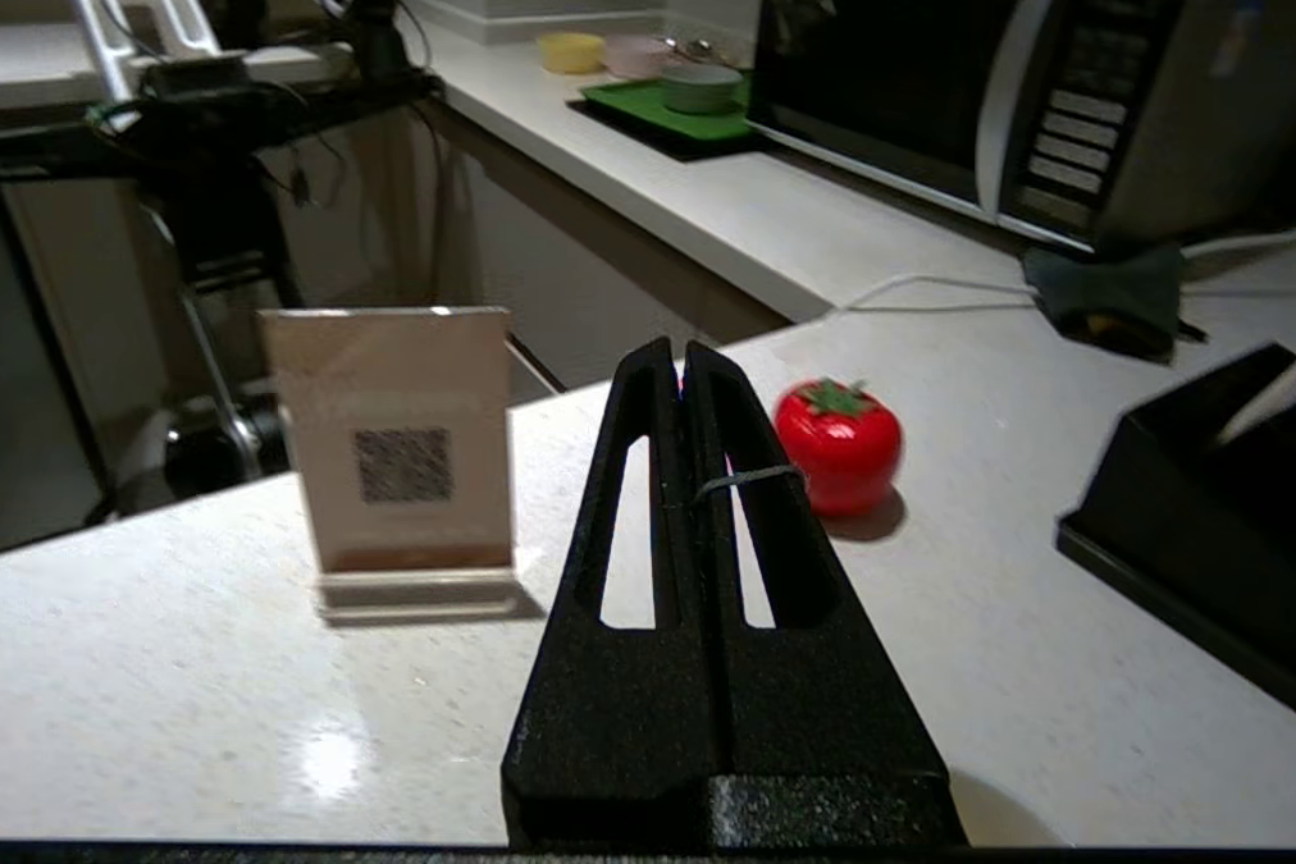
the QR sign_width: 0.042 meters
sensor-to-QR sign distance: 0.389 meters
